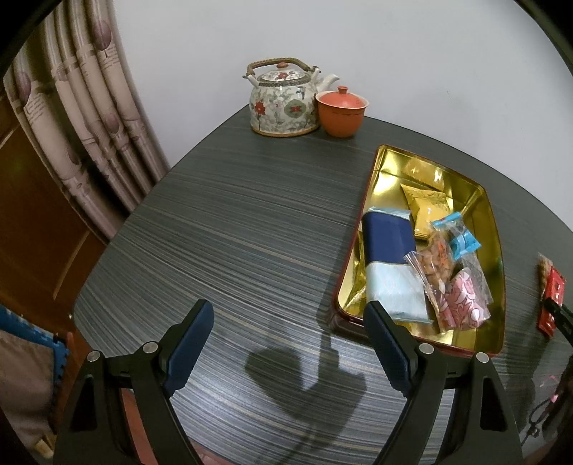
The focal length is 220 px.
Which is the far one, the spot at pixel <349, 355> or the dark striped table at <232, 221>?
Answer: dark striped table at <232, 221>
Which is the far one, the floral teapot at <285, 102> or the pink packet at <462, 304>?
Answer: floral teapot
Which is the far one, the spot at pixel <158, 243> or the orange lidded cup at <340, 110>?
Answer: orange lidded cup at <340, 110>
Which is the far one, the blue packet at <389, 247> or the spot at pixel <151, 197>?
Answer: spot at pixel <151, 197>
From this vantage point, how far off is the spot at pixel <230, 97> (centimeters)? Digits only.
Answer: 49.2
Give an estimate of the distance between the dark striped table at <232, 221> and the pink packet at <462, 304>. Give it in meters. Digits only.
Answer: 0.253
